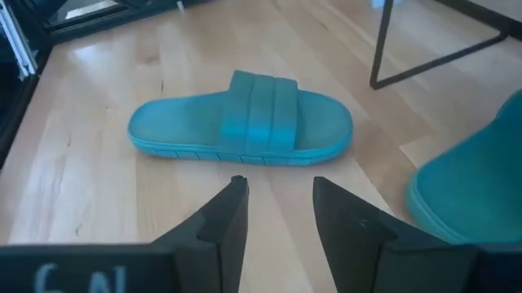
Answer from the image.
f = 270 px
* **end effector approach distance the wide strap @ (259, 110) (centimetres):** 16.1
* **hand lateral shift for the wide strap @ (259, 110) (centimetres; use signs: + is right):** -1.1
